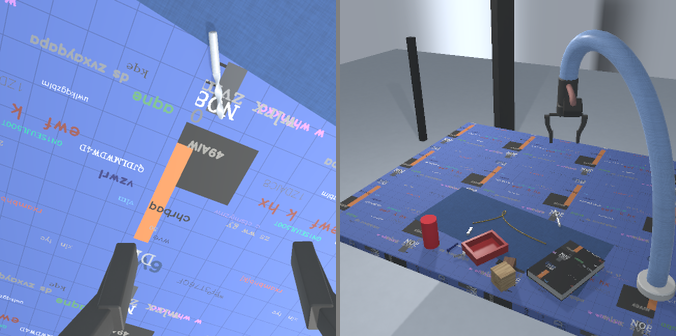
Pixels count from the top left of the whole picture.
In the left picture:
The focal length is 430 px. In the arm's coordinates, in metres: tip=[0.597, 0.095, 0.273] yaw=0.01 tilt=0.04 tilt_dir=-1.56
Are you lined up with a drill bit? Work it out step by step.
Drill bit: pixel (216, 70)
Where the gripper would land: (211, 64)
Error right in the picture ≈ 0.005 m
Error up in the picture ≈ -0.005 m
Picture right, in the arm's axes = (cos(yaw), sin(yaw)) = (cos(0.01), sin(0.01)) = (1.000, 0.010)
Picture up, in the arm's axes = (-sin(yaw), cos(yaw)) = (-0.010, 1.000)
Move = error right × picture right + error up × picture up = 0.005 × (1.000, 0.010) + (-0.005) × (-0.010, 1.000) = (0.005, -0.005) m
New position = tip + move = (0.597, 0.095) + (0.005, -0.005) = (0.602, 0.090) m
Length of the move = √(0.005² + (-0.005)²) = 0.007 m
Lined up (within 0.02 m)? 0.007 < 0.02, so yes
